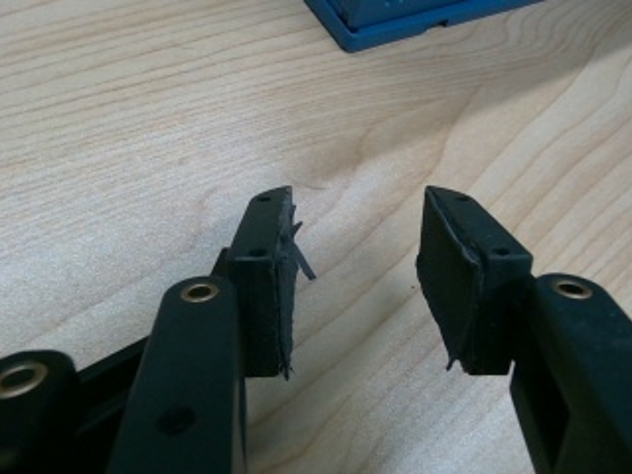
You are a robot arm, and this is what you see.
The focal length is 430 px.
What's the depth to the rack seen at <405, 20>? Answer: 15.9 centimeters
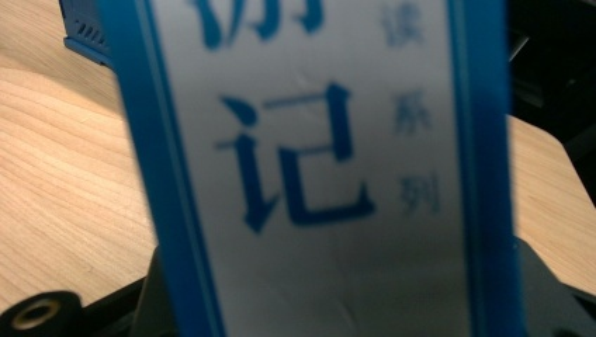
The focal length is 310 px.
What's the depth to the point at <103, 80>? Answer: 23.6 centimeters
